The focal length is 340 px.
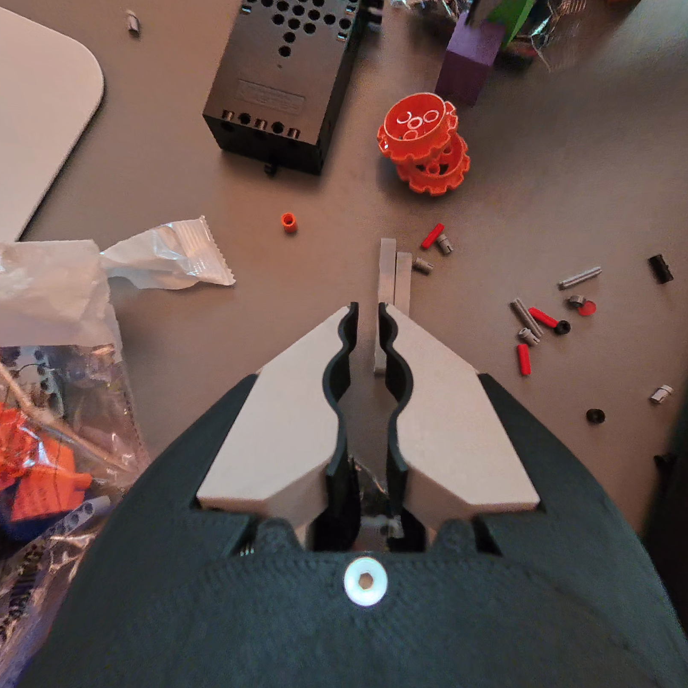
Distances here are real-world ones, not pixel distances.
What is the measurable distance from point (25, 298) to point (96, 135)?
0.111 metres

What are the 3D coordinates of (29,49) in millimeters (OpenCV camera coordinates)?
(-167, -158, 197)

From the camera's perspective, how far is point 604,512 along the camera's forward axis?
0.058 meters

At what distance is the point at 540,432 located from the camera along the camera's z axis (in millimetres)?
74

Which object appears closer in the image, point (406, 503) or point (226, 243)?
point (406, 503)

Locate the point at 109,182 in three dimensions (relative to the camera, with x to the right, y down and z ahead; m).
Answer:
(-0.122, -0.085, 0.191)

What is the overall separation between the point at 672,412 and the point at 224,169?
0.274 metres

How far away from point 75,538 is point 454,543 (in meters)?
0.174

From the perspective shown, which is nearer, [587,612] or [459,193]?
[587,612]

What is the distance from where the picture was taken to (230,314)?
18.2cm

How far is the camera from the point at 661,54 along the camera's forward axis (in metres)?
0.193

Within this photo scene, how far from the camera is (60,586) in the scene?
0.500 feet

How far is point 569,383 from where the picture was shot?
0.570ft

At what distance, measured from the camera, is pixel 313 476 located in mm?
69

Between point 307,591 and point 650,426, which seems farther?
point 650,426

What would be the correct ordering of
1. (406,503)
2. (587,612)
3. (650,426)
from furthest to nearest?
(650,426) > (406,503) > (587,612)

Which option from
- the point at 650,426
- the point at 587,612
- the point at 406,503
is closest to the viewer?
the point at 587,612

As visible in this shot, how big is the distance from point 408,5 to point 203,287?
18.6 cm

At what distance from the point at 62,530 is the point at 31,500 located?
0.059 ft

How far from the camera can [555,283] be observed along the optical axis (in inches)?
7.09

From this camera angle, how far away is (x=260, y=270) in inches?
7.26

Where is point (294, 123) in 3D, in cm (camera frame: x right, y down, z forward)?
(-2.3, -10.6, 16.7)
